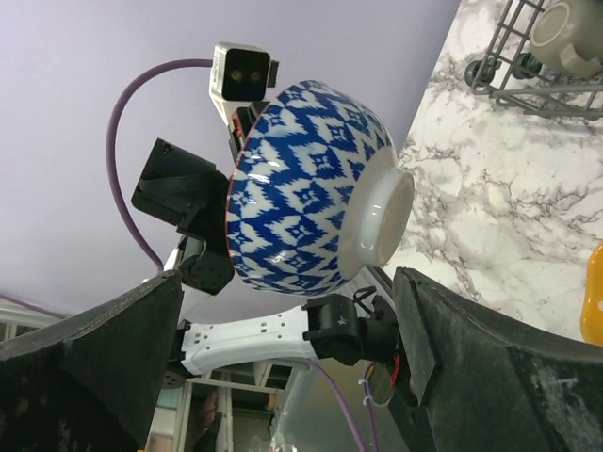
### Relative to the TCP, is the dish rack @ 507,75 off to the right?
yes

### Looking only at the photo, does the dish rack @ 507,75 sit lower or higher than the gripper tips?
higher

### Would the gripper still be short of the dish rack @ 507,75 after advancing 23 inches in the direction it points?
no

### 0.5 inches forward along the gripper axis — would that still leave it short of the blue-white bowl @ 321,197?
yes

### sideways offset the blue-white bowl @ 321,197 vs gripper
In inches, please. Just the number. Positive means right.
0.5

